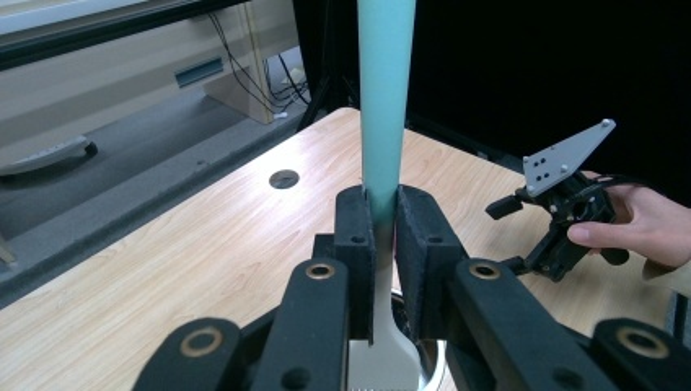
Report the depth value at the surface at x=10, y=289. 119 cm.
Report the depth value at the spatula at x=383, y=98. 8 cm.
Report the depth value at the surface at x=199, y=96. 212 cm.
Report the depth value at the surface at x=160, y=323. 40 cm.
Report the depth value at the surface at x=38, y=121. 114 cm.
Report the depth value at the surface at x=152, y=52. 129 cm.
